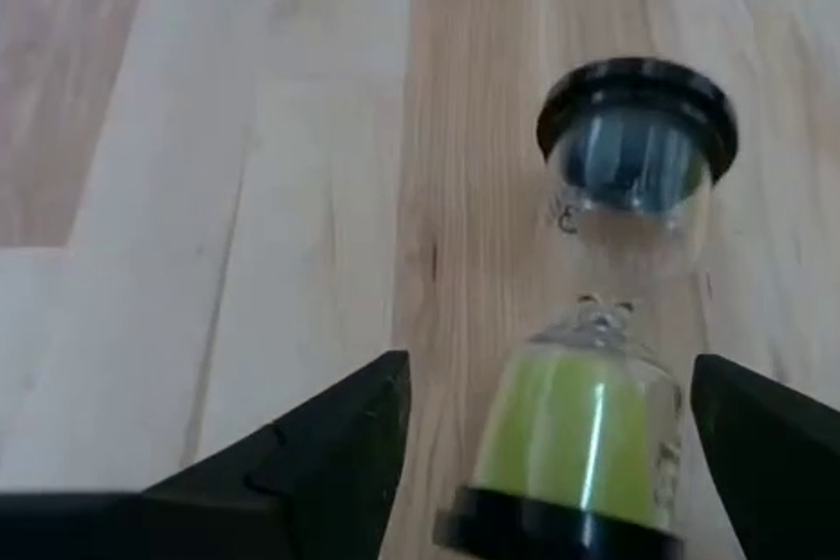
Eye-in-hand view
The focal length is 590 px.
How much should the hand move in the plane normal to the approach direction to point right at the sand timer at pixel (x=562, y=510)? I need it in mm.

right: 0 millimeters, down: 14 millimeters

